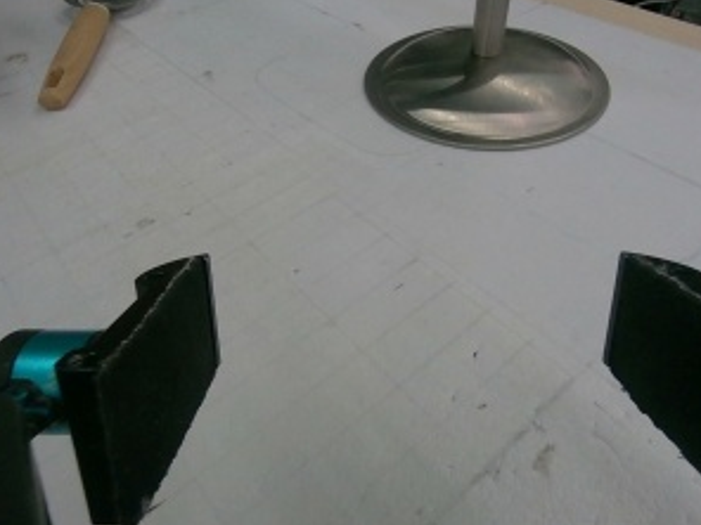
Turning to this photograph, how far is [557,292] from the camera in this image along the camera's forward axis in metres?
0.205

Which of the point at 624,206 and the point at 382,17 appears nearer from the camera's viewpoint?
the point at 624,206

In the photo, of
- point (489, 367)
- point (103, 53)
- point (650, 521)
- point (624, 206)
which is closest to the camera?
point (650, 521)

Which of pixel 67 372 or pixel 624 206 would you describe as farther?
pixel 624 206

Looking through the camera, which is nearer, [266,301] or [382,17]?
[266,301]

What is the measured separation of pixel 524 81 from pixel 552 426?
0.686 feet

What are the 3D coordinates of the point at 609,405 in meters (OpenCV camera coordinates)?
(0.087, 0.048, 0.170)

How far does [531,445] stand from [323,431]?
2.66 inches

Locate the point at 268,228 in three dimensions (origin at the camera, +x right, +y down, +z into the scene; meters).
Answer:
(-0.038, -0.016, 0.241)

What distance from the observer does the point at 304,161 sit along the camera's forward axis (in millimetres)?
274

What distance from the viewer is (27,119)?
1.060ft

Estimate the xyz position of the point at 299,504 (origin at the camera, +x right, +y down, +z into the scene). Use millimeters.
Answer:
(-15, 74, 156)

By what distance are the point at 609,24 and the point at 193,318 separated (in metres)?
0.387

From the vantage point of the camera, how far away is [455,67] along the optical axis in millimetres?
313

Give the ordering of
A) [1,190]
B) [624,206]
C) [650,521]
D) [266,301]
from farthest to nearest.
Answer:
[1,190] → [624,206] → [266,301] → [650,521]

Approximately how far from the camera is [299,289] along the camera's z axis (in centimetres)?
21.4

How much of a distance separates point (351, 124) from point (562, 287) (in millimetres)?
153

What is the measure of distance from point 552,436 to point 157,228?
0.191 meters

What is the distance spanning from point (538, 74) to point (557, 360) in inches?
7.56

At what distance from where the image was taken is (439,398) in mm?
177

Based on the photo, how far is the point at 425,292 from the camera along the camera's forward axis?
0.209m

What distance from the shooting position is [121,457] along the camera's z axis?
0.225ft

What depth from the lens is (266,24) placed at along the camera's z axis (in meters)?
0.398
